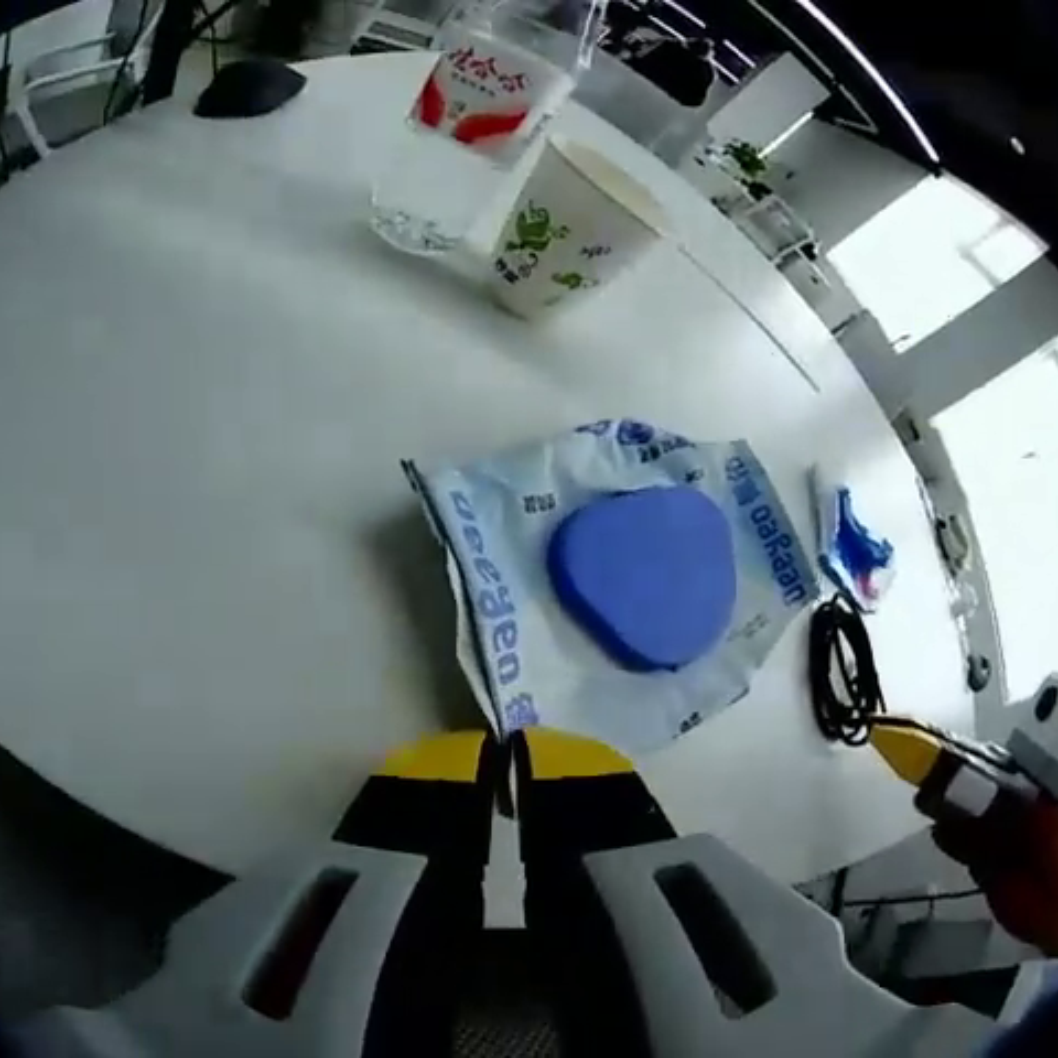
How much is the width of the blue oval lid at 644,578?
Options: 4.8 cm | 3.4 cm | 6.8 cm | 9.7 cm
6.8 cm
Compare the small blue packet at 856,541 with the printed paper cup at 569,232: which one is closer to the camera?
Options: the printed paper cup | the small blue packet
the printed paper cup
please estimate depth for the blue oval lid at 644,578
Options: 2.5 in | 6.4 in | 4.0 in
6.4 in
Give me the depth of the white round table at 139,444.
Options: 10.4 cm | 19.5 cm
10.4 cm
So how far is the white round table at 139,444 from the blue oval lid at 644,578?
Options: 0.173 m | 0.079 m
0.173 m
